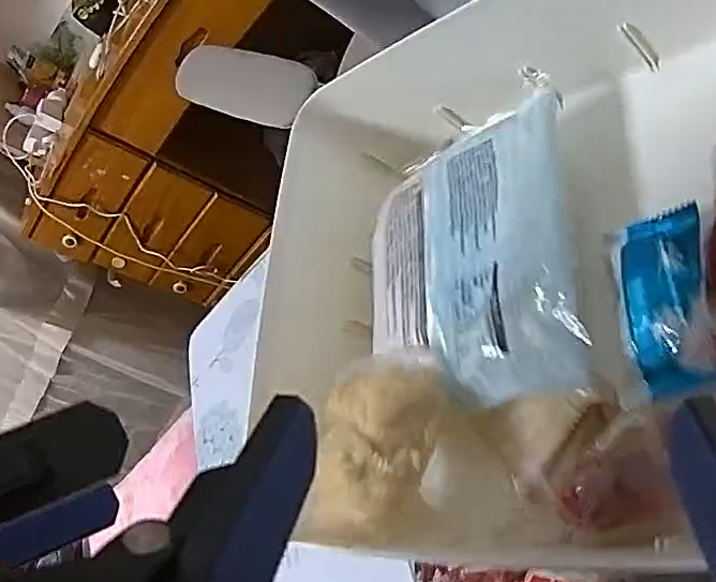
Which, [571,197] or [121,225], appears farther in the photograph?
[121,225]

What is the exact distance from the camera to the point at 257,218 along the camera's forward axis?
142.8 centimetres

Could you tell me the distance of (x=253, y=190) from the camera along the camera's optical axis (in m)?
1.453

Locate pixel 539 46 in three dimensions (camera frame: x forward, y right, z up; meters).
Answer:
(0.304, 0.089, 0.123)

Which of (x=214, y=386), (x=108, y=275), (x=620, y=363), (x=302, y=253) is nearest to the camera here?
(x=620, y=363)

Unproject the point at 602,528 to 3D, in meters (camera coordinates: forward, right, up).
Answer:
(0.232, 0.091, -0.095)

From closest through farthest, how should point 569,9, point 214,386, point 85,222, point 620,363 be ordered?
point 620,363
point 569,9
point 214,386
point 85,222

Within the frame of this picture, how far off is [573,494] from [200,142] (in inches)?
51.02

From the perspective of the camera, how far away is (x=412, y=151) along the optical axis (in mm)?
403

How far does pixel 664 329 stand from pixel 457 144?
0.563 ft

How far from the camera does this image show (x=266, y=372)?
330 mm

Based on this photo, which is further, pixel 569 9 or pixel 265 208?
pixel 265 208

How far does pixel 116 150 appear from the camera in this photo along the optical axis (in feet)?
4.005

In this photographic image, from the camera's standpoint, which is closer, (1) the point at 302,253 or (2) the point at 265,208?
(1) the point at 302,253

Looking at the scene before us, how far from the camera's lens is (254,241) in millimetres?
1470

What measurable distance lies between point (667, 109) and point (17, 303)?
1440 mm

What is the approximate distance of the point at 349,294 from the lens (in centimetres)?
37.6

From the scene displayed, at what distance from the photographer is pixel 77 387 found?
1.567 metres

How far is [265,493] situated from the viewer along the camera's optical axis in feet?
0.307

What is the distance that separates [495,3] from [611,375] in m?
0.178

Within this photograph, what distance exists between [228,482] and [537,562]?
0.421 feet

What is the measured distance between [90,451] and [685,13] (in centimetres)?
29.7

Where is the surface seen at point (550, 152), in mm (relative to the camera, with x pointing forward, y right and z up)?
(307, 94, 68)
